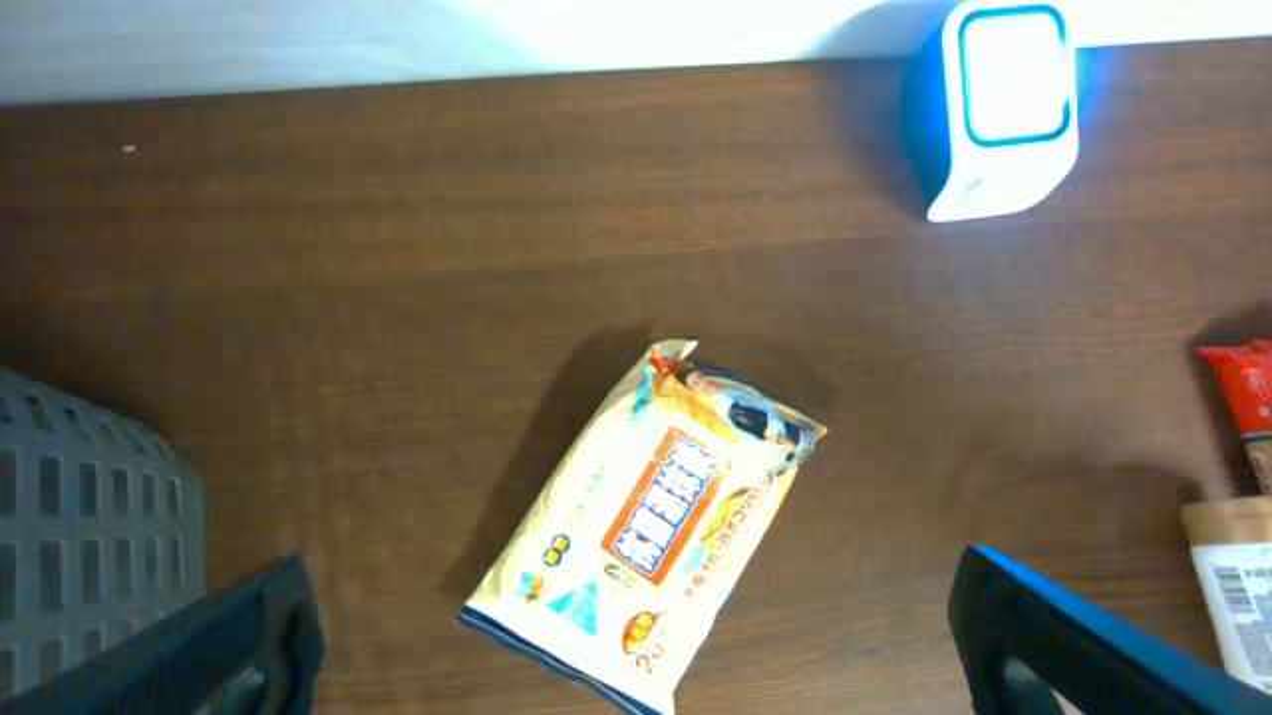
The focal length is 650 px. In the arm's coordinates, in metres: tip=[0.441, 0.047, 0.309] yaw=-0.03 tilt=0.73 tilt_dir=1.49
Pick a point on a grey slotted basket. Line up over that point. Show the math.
Grey slotted basket: pixel (100, 487)
Where the gripper would land: (614, 549)
Offset right in the image ≈ -0.245 m
Offset up in the image ≈ 0.027 m
Image right, in the arm's axes = (cos(yaw), sin(yaw)) = (cos(-0.03), sin(-0.03)) = (1.000, -0.030)
Image up, in the arm's axes = (-sin(yaw), cos(yaw)) = (0.030, 1.000)
Move = offset right × image right + offset up × image up = -0.245 × (1.000, -0.030) + 0.027 × (0.030, 1.000) = (-0.244, 0.034) m
New position = tip + move = (0.441, 0.047) + (-0.244, 0.034) = (0.197, 0.081) m
Distance to move = √((-0.244)² + 0.034²) = 0.246 m
Lined up to begin with (within 0.02 m)? 0.246 ≥ 0.02, so no
